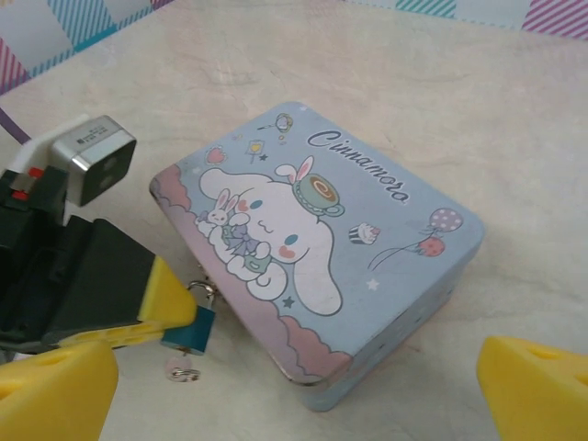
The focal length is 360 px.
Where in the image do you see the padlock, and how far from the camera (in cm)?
(191, 331), 19.4 cm

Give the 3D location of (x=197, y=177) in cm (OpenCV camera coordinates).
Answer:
(-6.0, -2.9, 23.8)

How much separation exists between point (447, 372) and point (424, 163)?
0.179 metres

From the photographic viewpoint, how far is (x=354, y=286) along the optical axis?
0.578ft

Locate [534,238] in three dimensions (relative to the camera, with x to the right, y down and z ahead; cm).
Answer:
(17.9, 1.2, 26.3)

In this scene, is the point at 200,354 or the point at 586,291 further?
the point at 586,291

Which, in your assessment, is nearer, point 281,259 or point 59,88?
point 281,259

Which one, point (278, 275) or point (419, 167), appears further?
point (419, 167)

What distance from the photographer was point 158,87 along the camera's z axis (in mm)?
464

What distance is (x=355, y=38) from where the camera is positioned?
47.8cm

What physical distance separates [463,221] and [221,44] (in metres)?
0.454

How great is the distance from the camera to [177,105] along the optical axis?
0.432 metres

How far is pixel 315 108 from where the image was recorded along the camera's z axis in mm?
393

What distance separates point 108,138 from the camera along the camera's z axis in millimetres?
208

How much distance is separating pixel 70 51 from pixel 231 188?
1.913 feet

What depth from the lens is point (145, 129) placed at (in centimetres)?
41.1

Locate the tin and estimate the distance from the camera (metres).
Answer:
(322, 230), 0.199 metres

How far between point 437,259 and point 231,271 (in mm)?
105

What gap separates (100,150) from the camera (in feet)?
0.660
